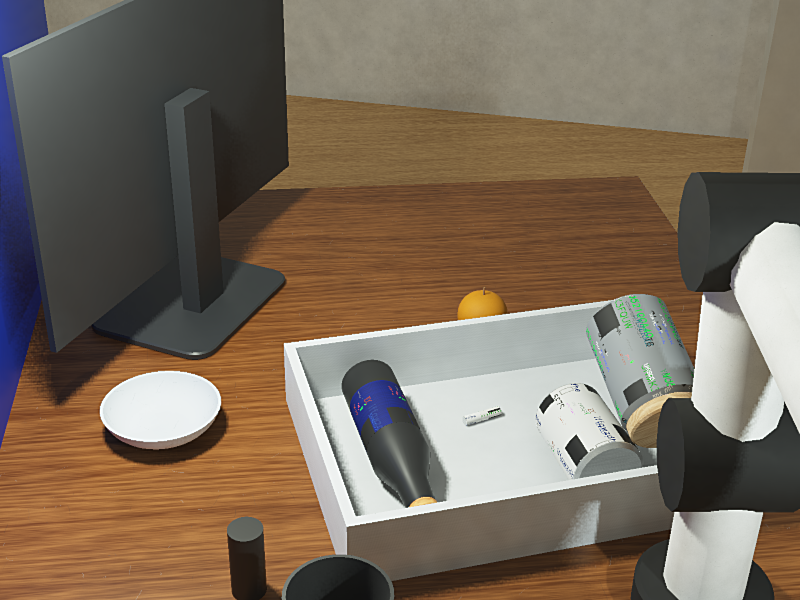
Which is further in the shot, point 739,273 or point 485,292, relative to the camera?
point 485,292

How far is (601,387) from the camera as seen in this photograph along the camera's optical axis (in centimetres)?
132.6

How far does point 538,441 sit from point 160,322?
489 millimetres

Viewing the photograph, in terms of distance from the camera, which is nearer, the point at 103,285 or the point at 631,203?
the point at 103,285

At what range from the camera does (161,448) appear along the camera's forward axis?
1.197 meters

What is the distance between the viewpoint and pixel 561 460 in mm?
1154

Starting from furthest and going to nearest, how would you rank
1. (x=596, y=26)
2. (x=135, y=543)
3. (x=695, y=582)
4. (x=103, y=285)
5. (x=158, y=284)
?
(x=596, y=26) → (x=158, y=284) → (x=103, y=285) → (x=135, y=543) → (x=695, y=582)

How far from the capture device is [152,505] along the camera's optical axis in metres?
1.145

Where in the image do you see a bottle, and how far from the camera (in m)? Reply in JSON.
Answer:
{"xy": [389, 431], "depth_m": 1.153}

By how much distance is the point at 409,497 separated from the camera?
3.600 feet

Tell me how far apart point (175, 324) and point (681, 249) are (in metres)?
0.704

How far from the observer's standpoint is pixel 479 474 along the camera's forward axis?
1.190 m

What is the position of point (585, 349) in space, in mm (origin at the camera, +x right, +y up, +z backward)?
(218, -58, -1365)

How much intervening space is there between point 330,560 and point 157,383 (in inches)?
16.88

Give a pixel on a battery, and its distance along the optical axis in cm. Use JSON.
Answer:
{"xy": [481, 415], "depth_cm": 126.1}

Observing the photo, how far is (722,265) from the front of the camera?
846 mm

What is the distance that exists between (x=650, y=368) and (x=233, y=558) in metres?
0.429

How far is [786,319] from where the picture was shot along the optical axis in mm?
786

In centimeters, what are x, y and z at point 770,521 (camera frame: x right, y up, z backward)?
(36.3, -21.7, -114.0)
